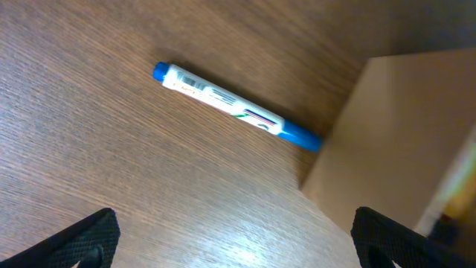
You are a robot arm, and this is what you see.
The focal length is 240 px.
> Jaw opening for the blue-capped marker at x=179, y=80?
0.5 inches
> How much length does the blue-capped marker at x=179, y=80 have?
5.5 inches
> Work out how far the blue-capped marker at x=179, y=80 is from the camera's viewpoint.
6.3 inches
